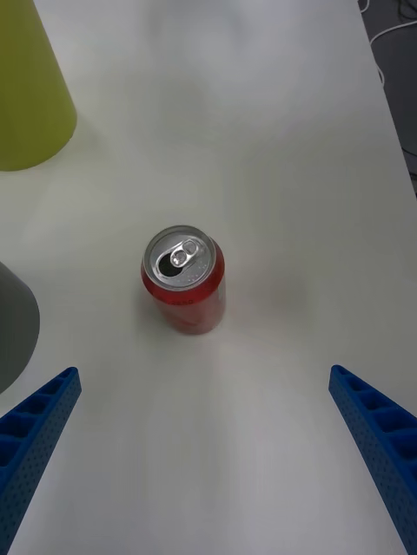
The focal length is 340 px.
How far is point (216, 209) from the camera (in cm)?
41.8
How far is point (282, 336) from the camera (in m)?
0.352
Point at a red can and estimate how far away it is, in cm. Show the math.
Pixel: (186, 274)
Edge pixels: (142, 279), (223, 279)
Size in the image = 223 - 142 = 81 px
True size ≈ 6.2 cm
Depth = focal length × true size / size in the image = 340 × 6.2 / 81 = 26.0 cm
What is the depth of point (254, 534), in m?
0.288
